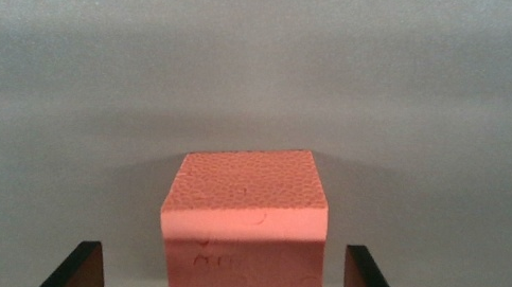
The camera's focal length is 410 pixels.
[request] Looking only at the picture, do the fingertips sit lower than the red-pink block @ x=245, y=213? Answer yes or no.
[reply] yes
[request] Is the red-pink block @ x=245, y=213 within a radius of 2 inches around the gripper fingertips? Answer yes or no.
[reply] yes
